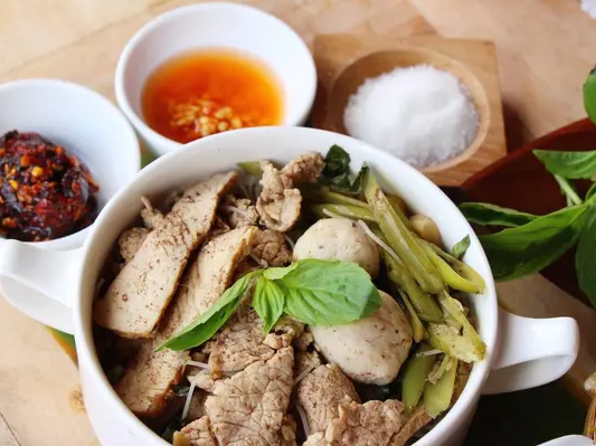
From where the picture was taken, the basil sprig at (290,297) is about 414 mm away.
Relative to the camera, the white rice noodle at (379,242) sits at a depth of 446 mm.
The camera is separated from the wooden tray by 640 mm.
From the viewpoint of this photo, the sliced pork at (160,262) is 443 mm away.
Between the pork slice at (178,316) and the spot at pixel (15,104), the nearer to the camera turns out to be the pork slice at (178,316).
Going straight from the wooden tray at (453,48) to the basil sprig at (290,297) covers 266 mm.
